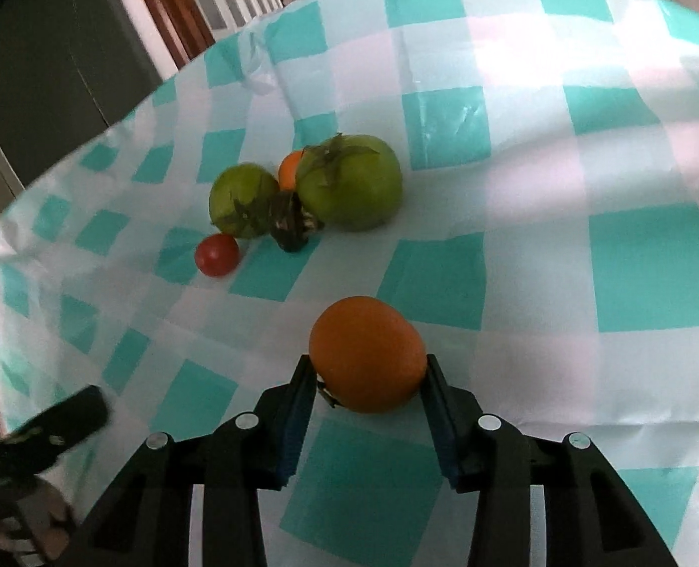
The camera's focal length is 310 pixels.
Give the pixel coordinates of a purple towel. purple towel not found
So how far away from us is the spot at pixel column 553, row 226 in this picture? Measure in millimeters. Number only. 122
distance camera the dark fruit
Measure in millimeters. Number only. 194
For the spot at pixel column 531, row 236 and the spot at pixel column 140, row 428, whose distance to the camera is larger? spot at pixel column 140, row 428
